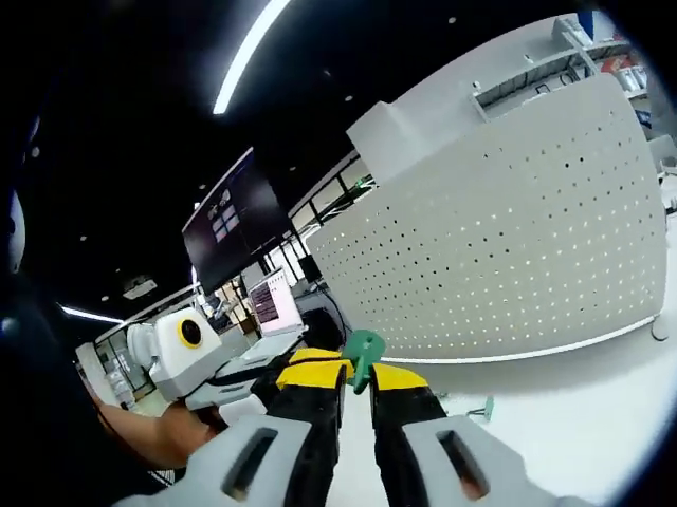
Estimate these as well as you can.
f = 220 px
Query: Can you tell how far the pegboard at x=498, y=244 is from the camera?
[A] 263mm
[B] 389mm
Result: [A]
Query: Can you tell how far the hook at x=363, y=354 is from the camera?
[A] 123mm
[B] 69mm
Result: [A]
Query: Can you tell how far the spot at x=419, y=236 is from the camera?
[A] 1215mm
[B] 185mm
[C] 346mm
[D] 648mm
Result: [C]
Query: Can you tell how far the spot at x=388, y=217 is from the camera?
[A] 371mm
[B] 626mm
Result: [A]
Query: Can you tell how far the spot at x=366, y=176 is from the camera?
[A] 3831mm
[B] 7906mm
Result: [A]
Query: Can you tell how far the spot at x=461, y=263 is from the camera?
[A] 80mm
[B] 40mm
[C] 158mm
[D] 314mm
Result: [D]
